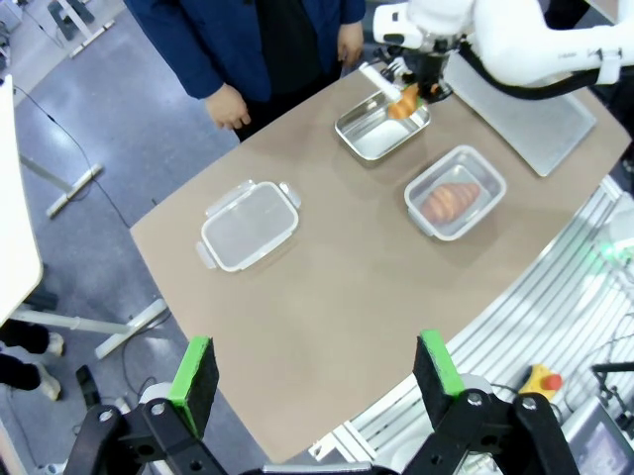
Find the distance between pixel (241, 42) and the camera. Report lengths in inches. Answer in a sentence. Pixel (241, 42) appears at a camera distance of 25 in.
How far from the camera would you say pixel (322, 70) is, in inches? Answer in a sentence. Looking through the camera, pixel (322, 70) is about 33 in away.
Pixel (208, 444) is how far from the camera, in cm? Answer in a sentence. The camera is separated from pixel (208, 444) by 141 cm.
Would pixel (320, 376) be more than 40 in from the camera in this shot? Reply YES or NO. NO
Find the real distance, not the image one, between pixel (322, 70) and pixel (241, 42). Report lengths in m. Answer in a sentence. The actual distance between pixel (322, 70) and pixel (241, 42) is close to 0.27 m.
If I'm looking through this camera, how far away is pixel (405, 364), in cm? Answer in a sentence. Looking through the camera, pixel (405, 364) is about 62 cm away.
